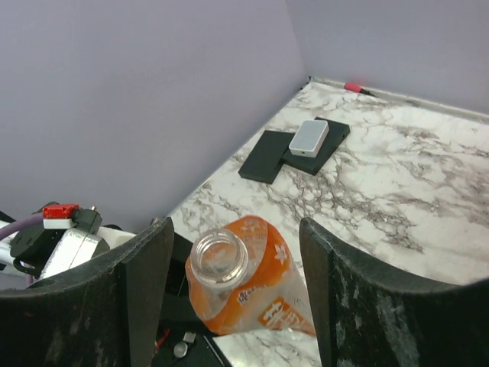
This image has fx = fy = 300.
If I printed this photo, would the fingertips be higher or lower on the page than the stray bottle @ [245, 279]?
Higher.

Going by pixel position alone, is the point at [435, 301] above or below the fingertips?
Below.

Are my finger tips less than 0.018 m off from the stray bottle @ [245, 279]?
No.

